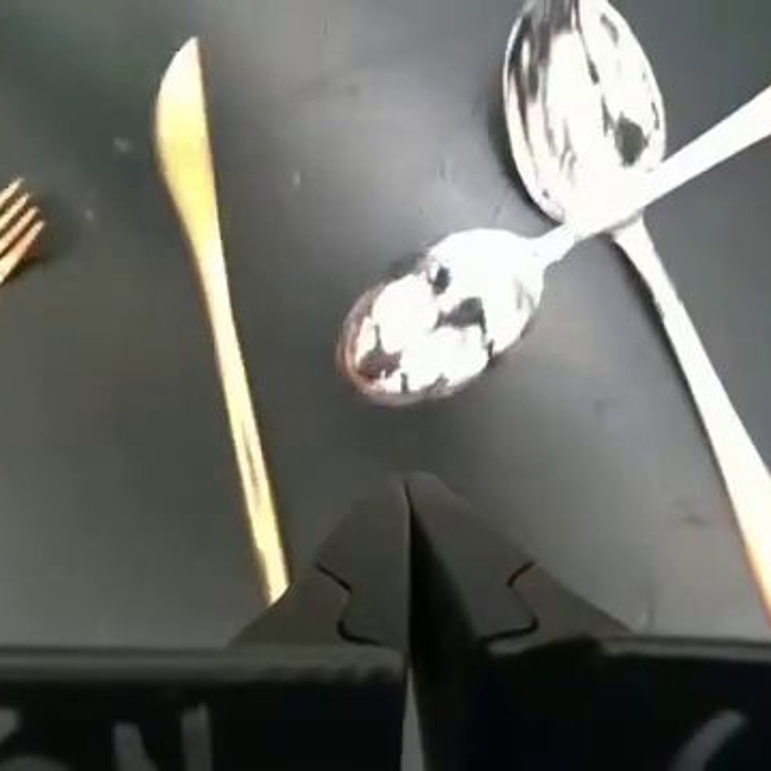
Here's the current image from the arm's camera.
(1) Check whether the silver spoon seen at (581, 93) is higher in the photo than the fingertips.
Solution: Yes
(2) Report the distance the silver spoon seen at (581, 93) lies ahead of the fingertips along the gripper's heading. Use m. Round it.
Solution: Approx. 0.10 metres
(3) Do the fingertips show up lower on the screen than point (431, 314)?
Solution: Yes
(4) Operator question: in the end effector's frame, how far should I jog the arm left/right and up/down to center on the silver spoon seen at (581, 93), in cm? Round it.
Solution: Right by 6 centimetres, up by 6 centimetres
